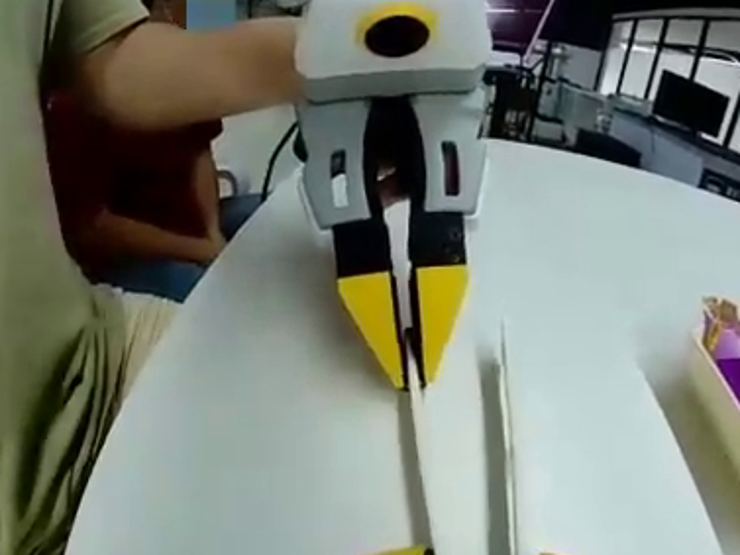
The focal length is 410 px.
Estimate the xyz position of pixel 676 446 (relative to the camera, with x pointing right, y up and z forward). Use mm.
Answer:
(134, -71, 134)

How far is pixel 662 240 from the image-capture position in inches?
13.32

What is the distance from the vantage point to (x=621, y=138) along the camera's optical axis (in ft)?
7.84

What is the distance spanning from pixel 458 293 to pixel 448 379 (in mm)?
41

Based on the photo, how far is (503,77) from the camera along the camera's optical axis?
747 millimetres

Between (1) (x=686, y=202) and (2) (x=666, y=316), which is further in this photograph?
(1) (x=686, y=202)

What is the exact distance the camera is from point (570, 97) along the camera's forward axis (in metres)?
3.96

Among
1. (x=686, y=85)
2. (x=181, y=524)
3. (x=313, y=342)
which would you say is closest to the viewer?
(x=181, y=524)

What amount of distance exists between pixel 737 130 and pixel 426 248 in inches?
179.63

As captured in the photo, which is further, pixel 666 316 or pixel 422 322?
pixel 666 316

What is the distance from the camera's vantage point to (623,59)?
4.49 meters

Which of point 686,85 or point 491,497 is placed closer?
point 491,497

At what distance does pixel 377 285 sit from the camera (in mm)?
165

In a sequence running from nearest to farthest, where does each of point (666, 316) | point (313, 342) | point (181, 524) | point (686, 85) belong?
point (181, 524) < point (313, 342) < point (666, 316) < point (686, 85)

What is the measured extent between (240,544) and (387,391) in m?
0.09

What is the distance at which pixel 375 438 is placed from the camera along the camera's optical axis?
150 mm

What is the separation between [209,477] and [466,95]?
0.18 meters

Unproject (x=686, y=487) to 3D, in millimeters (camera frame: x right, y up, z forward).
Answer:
(127, -82, 115)

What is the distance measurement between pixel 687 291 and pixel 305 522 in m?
0.31

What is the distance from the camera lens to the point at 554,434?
0.15 metres

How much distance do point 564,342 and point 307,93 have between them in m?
0.17

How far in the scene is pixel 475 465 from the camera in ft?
0.45

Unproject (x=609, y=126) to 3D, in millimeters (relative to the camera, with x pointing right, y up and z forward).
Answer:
(1647, 1220, 2562)
